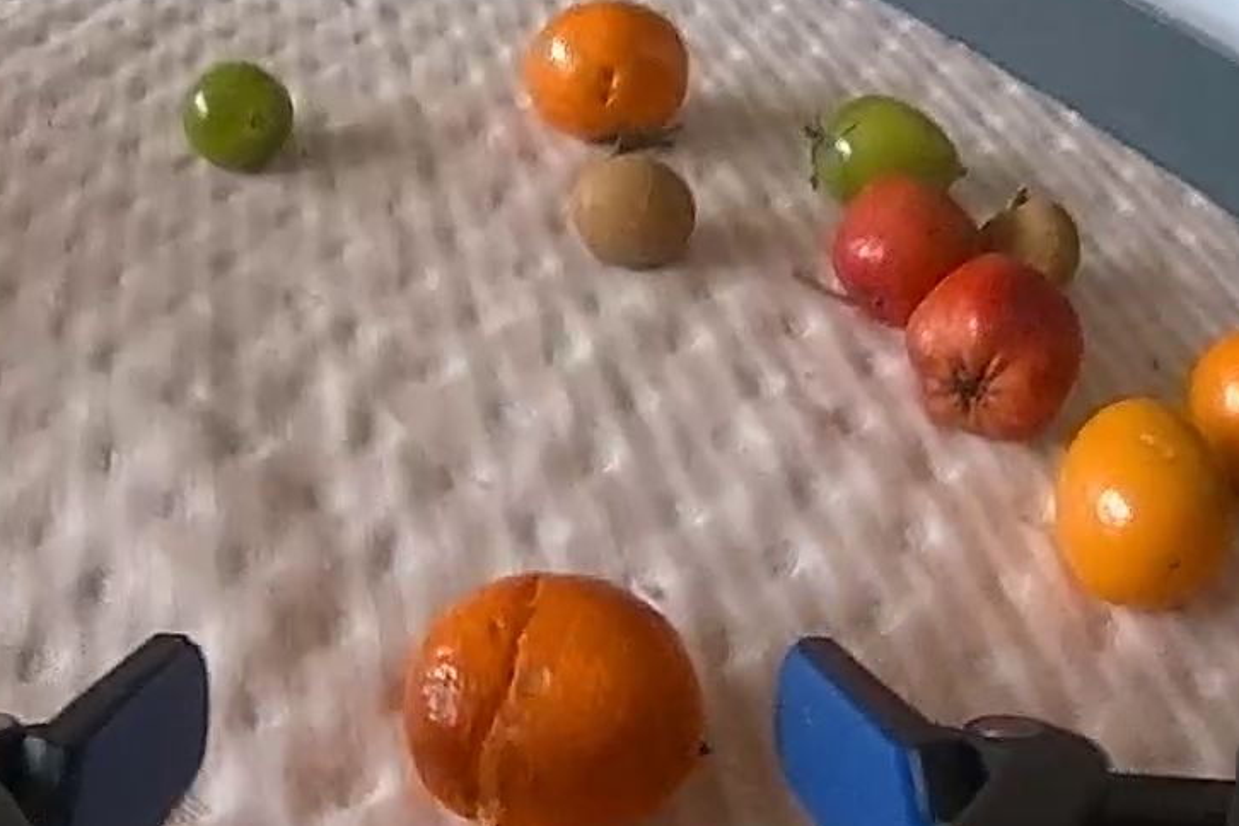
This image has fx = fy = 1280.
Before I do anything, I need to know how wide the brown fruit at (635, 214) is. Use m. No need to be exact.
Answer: 0.03
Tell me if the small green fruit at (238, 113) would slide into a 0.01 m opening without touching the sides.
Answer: no
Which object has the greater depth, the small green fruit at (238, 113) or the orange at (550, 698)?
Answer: small green fruit
